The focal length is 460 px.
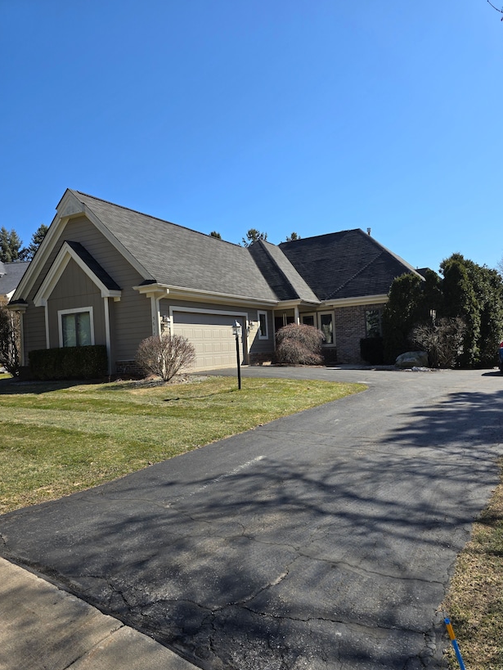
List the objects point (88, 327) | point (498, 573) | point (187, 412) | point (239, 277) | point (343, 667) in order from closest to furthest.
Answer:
1. point (343, 667)
2. point (498, 573)
3. point (187, 412)
4. point (88, 327)
5. point (239, 277)

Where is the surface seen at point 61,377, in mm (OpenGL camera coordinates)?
(-7221, -1618, -17326)

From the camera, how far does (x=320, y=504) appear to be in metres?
4.31

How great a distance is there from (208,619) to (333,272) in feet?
77.4

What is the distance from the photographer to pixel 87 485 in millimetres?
5274

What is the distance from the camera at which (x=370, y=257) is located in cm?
2475

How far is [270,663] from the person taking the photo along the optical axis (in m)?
2.30

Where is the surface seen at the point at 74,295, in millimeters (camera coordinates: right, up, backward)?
(-6869, 1527, -17718)

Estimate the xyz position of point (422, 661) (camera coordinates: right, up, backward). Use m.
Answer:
(0.85, -1.62, -2.25)

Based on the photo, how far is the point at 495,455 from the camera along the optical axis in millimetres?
5712

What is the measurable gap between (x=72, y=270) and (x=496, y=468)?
16.4 meters

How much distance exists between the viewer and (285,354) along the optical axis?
20322 mm

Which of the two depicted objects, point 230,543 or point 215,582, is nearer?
point 215,582

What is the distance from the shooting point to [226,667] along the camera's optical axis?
7.52 ft

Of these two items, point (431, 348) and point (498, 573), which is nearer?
point (498, 573)

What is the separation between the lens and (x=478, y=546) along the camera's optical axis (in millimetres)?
3349

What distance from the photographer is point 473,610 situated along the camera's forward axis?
8.50 ft

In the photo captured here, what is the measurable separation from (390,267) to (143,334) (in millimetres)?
13317

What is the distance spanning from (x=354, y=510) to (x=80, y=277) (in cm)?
1577

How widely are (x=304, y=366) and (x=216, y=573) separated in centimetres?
1674

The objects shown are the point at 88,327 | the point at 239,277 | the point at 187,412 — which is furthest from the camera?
the point at 239,277

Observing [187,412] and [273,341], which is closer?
[187,412]

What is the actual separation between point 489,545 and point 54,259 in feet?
61.4
